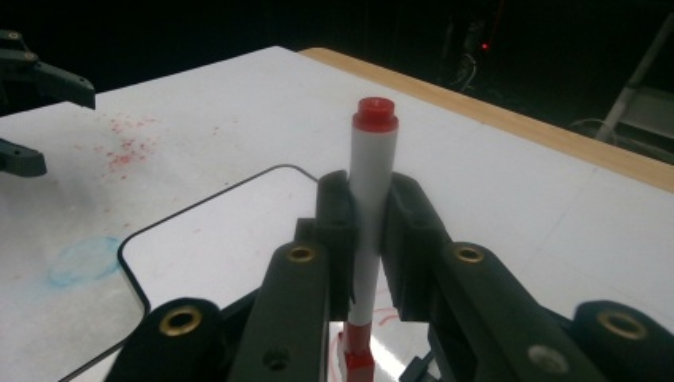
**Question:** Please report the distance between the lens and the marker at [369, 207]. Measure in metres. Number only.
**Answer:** 0.091

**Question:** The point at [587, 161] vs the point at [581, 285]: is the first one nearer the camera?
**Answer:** no

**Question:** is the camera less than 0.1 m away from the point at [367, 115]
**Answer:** yes

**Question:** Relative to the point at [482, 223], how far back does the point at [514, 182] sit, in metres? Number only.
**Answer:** 0.042

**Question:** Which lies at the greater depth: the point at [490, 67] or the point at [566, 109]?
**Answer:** point at [490, 67]

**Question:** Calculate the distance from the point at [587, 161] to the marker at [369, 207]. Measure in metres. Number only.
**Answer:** 0.394

